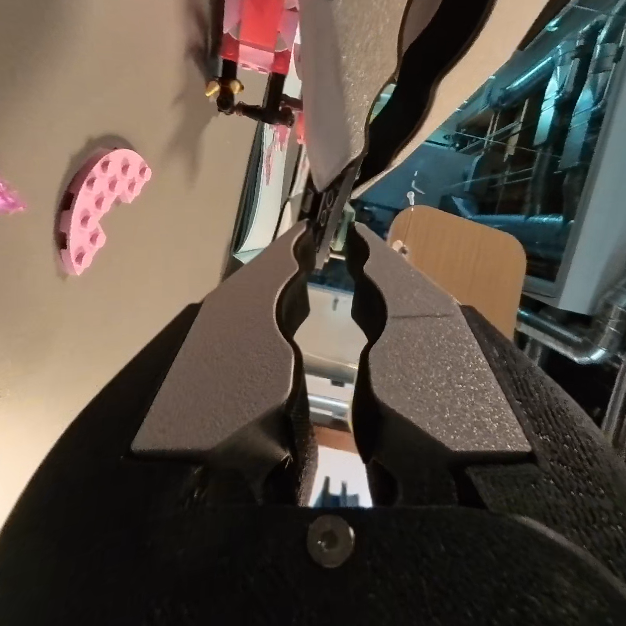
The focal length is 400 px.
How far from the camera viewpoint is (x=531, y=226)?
4.183 meters

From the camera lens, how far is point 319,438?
3.130 metres

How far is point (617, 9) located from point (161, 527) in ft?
15.474

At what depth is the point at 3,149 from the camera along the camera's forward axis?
9.1 centimetres

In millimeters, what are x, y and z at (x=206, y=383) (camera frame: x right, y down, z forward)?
(-20, 12, 80)

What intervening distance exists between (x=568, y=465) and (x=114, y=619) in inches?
2.50

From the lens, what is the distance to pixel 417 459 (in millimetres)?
70

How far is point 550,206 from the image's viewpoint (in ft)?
13.249

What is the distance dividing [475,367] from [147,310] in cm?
15.7

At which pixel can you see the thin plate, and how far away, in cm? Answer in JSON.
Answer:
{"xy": [330, 225], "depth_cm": 13.2}

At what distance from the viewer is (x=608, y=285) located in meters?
2.765

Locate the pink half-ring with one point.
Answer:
[99, 209]

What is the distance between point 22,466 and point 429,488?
0.130 metres

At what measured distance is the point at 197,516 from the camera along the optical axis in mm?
58

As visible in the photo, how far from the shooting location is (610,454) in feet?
0.212

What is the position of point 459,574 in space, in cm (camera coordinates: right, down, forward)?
(1.7, 3.0, 5.1)
